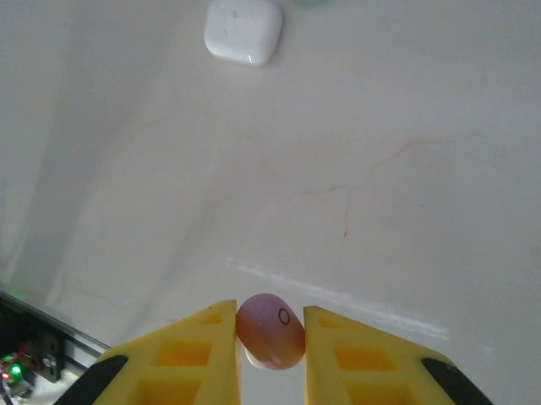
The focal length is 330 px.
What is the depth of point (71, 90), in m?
0.344
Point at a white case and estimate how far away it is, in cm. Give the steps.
Pixel: (243, 30)
Endpoints: (205, 22), (279, 36)
Span in the image = sqrt((279 - 205)^2 + (36 - 22)^2) = 75 px
Physical span: about 5.8 cm
Depth = focal length * physical span / span in the image = 330 * 5.8 / 75 = 25.5 cm
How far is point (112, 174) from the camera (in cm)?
33.4
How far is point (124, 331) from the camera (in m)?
0.358
